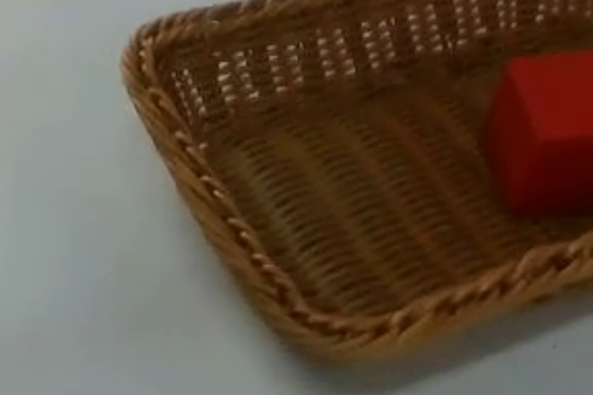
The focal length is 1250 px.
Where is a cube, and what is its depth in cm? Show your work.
Location: (569, 127)
Opposite edges: (557, 54), (574, 215)
Size in the image = √((574 - 557)² + (215 - 54)²) = 162 px
True size ≈ 7.0 cm
Distance = focal length · true size / size in the image = 1250 · 7.0 / 162 = 54.0 cm
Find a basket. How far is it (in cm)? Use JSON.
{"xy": [201, 183], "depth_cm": 49.6}
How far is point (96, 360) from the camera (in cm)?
51.7
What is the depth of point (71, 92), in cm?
62.1
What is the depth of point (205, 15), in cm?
55.8
